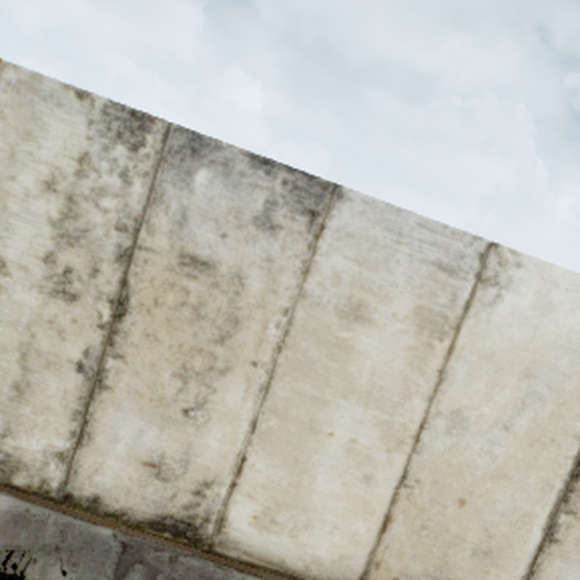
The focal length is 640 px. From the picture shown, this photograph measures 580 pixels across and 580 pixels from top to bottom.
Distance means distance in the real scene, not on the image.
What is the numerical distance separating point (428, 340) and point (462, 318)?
0.30 metres

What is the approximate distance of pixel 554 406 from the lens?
4.72 metres

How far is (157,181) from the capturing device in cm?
484

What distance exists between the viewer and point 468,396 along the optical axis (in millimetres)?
4749

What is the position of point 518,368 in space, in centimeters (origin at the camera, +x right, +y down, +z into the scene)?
(172, 60, 474)

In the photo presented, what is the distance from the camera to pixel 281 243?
189 inches

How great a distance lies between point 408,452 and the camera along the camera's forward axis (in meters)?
4.76

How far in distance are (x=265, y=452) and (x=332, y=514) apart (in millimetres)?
717

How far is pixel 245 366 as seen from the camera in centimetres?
481

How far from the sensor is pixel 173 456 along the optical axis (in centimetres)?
482

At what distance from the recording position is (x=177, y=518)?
15.8 feet

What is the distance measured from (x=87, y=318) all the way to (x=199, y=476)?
4.76ft

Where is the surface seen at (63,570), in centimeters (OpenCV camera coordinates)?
(-178, 221, 479)

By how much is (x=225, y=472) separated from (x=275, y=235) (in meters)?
1.82

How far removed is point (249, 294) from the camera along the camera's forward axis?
15.8 ft

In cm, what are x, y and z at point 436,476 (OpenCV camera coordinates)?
(114, 145, 475)

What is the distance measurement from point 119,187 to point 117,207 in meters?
0.14

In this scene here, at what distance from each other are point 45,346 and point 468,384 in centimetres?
318
